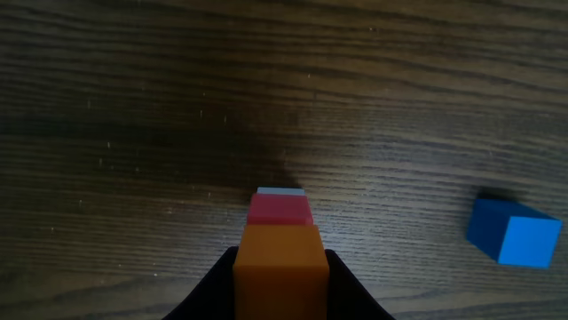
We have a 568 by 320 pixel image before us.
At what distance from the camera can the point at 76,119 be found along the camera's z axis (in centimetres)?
15.4

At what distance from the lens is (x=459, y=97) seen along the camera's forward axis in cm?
15.3

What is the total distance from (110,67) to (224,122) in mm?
65

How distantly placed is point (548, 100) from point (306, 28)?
0.136m

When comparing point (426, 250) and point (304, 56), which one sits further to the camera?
point (426, 250)

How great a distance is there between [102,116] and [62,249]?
8.3 cm

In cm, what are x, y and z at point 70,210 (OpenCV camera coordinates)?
(-11.8, 2.8, 16.3)

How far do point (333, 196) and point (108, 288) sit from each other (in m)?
0.145

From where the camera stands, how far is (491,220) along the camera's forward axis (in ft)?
0.493

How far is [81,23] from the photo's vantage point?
0.476ft

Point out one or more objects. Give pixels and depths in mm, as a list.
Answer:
- orange cube (280, 253): 84 mm
- blue cube (514, 233): 140 mm
- red cube (280, 211): 116 mm

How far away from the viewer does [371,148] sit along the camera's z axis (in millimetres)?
158

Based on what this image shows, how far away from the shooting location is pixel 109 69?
0.149 meters

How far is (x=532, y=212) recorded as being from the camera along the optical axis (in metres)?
0.146

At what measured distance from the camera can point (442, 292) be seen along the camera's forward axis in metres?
0.175

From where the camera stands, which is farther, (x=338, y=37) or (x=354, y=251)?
(x=354, y=251)

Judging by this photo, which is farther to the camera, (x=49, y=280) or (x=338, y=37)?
(x=49, y=280)

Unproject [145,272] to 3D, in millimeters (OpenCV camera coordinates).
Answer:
(-79, 67, 171)
